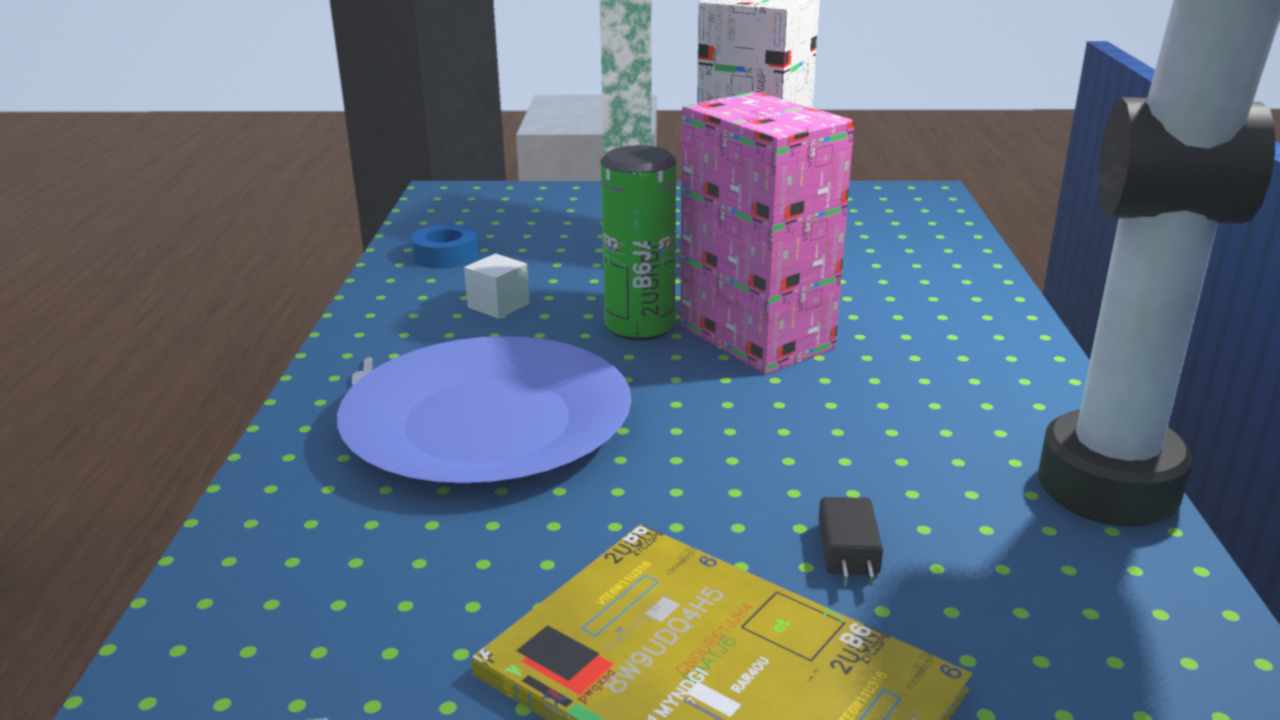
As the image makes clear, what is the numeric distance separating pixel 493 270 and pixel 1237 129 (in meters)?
0.51

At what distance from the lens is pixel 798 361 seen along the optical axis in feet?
2.54

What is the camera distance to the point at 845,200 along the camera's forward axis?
29.18 inches

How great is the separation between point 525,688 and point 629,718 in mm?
50

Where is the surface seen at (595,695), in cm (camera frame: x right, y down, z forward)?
(-1.9, 14.7, 48.1)

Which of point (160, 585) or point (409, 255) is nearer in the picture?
point (160, 585)

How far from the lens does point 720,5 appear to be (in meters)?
0.81

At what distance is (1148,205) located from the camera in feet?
1.74

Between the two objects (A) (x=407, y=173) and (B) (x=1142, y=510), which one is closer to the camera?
(B) (x=1142, y=510)

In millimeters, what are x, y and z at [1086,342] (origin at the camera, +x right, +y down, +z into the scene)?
(433, -17, 1067)

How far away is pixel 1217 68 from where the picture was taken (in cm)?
49.0

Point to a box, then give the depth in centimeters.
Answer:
(763, 227), 71.8 centimeters

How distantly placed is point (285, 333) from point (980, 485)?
2.57 meters

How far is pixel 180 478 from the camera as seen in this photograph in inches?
91.57

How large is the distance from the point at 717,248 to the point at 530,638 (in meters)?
0.34

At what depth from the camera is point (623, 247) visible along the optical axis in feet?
2.54

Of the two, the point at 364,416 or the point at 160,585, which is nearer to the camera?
the point at 160,585

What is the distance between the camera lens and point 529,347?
0.77 metres

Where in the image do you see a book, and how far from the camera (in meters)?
[705, 649], 0.506 meters
